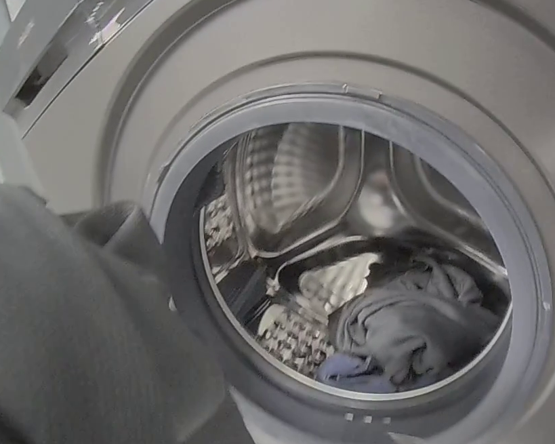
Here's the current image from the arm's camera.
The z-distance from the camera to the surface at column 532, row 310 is 17.7 cm.
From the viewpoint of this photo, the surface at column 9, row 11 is 92.6 cm away.
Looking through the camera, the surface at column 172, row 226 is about 30.0 cm away.
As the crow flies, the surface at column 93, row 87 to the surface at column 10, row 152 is 110.4 cm.
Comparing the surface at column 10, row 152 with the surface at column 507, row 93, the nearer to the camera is the surface at column 507, row 93.
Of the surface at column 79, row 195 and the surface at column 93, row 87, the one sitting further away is the surface at column 79, row 195.
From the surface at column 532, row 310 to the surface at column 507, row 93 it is 11.7 cm.
